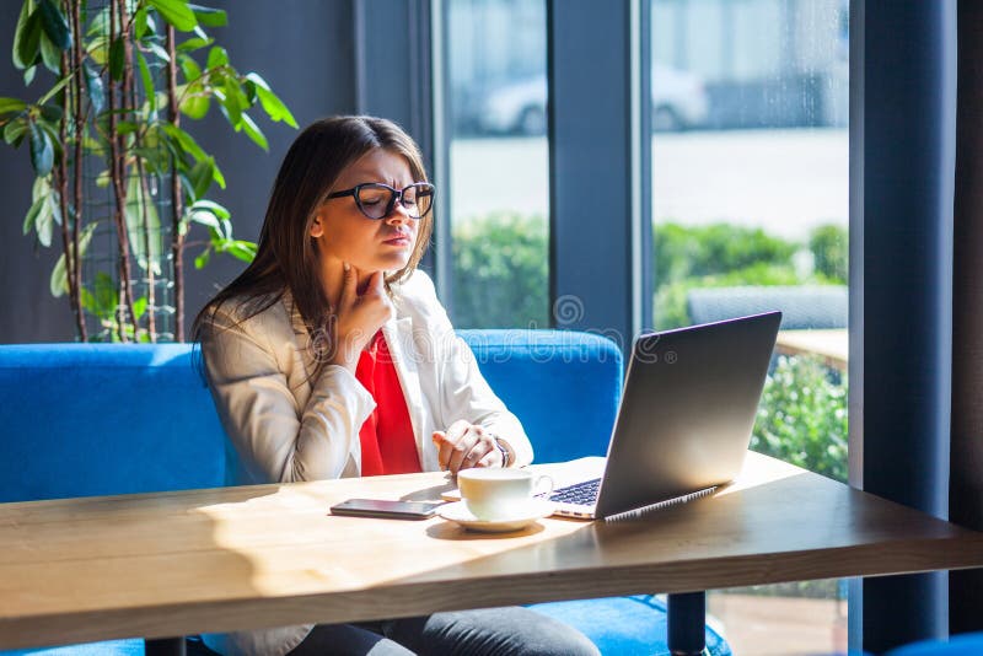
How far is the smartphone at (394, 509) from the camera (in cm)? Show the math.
Opposite edges: (331, 507), (437, 511)
True span across the view ≈ 13.9 cm
Span in the image = sqrt((437 - 331)^2 + (511 - 507)^2) = 106 px
Focal length ≈ 2170 px
Depth = focal length * true span / span in the image = 2170 * 13.9 / 106 = 284.6 cm
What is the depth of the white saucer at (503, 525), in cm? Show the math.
Opposite edges: (435, 515), (553, 512)
True span across the view ≈ 14.8 cm
Span in the image = sqrt((553 - 435)^2 + (515 - 512)^2) = 118 px
Depth = focal length * true span / span in the image = 2170 * 14.8 / 118 = 272.2 cm
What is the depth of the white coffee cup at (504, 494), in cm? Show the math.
Opposite edges: (457, 486), (551, 486)
True span across the view ≈ 12.0 cm
Span in the image = 551 - 457 = 94 px
Depth = focal length * true span / span in the image = 2170 * 12.0 / 94 = 277.0 cm
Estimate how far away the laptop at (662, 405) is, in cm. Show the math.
Opposite edges: (554, 514), (781, 313)
True span across the view ≈ 39.7 cm
Span in the image = sqrt((781 - 554)^2 + (514 - 313)^2) = 303 px
Depth = focal length * true span / span in the image = 2170 * 39.7 / 303 = 284.3 cm
